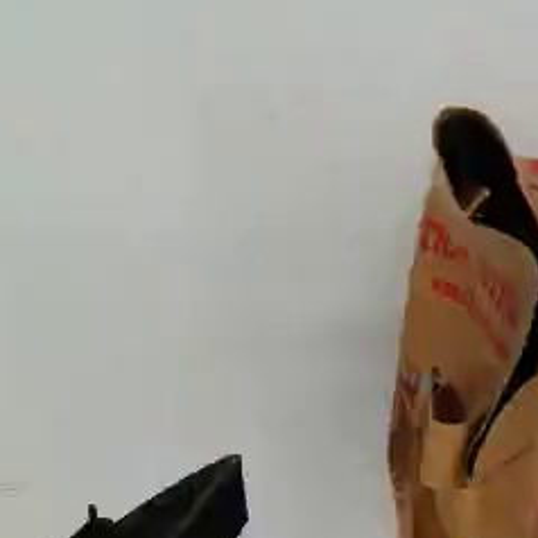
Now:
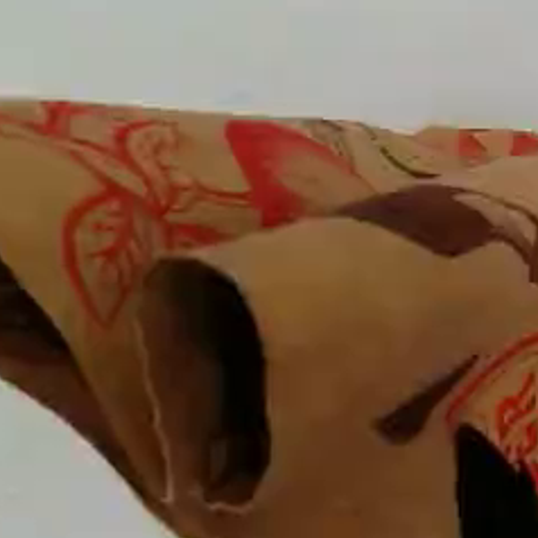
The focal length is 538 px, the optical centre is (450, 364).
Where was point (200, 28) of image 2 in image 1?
[234, 57]
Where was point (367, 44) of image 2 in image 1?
[382, 70]
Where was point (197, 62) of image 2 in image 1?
[231, 87]
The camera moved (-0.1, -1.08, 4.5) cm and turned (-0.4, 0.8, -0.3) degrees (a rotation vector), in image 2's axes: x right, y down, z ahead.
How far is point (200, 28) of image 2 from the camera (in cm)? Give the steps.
In image 1: (234, 57)
Lens distortion: too large to triangulate
Depth ≈ 37.3 cm
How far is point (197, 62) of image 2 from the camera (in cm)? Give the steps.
In image 1: (231, 87)
Lens distortion: small
Without the rotation = (231, 87) rotated by (0.4, -0.8, 0.3) degrees = (223, 79)
Shift in x = 223 - 197 = 26 px
Pixels from centre = 223 - 450 = -227 px
Depth = (focal length * move right - pixels from centre * move ahead) / shift = (538 * (-0.1) - (-227) * 4.5) / 26 = (-53.8 - (-1021.5)) / 26 = 967.7 / 26 = 37.2 cm
